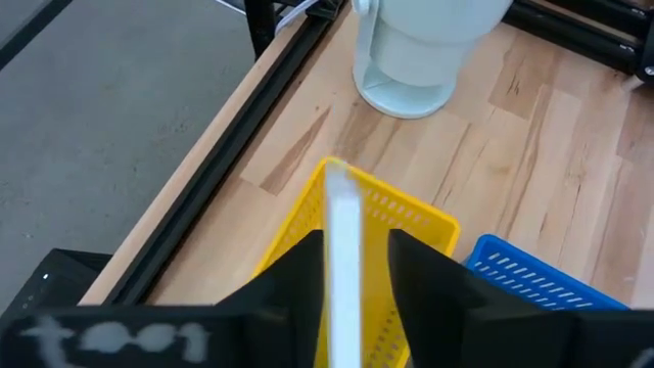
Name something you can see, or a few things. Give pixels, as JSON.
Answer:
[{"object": "white bar", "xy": [342, 260]}]

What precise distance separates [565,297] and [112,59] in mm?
1572

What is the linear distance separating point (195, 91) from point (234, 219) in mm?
1112

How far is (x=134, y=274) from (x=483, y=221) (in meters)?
0.29

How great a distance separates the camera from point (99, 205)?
110.2cm

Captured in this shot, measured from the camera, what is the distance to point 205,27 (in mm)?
1342

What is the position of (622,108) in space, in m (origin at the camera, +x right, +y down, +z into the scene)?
(0.299, -0.080, 0.333)

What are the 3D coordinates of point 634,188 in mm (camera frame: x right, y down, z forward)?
(286, 1, 307)

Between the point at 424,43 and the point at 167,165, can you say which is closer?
the point at 424,43

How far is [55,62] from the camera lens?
4.173 feet

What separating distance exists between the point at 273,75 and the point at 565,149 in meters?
0.29

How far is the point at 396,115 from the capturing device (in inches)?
12.53

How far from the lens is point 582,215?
11.72 inches

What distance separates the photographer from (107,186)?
1.12m

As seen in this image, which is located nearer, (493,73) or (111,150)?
(493,73)

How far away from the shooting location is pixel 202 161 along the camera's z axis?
0.29 metres

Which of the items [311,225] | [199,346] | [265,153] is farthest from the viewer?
[265,153]

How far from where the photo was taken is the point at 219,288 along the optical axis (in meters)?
0.27
